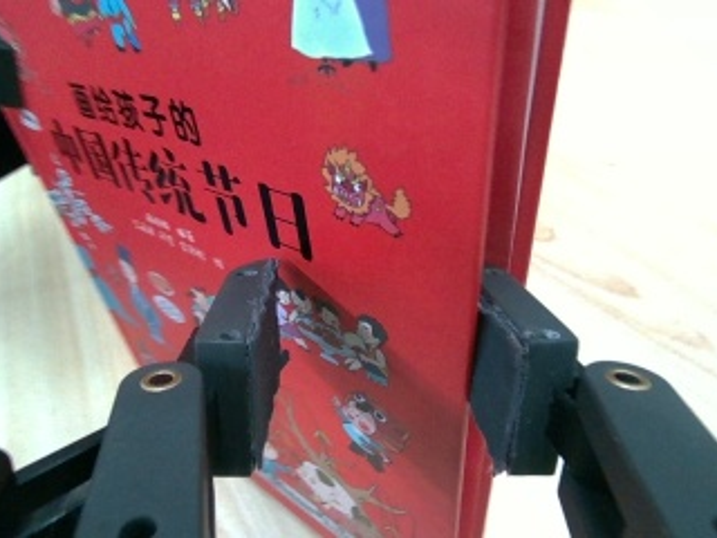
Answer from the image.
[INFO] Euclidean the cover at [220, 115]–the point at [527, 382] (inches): 3
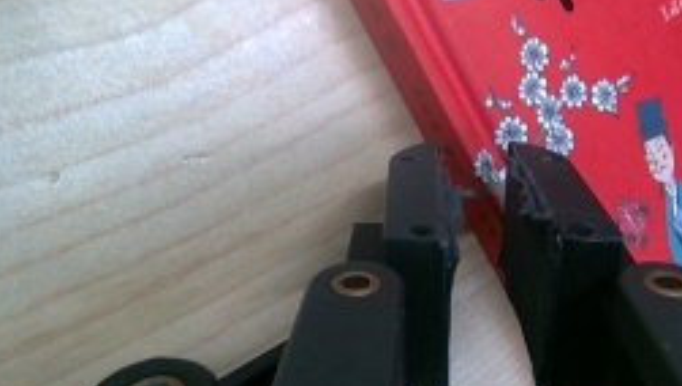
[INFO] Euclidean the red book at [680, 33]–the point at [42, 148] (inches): 5
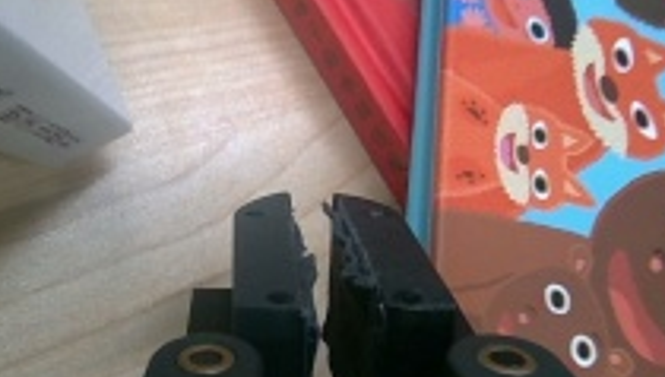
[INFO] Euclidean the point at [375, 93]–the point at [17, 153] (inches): 3
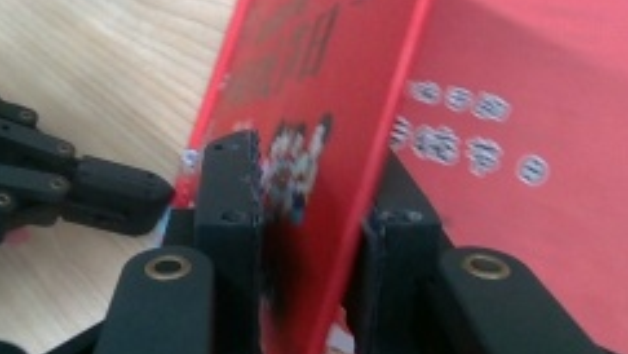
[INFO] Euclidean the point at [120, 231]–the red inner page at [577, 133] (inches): 7
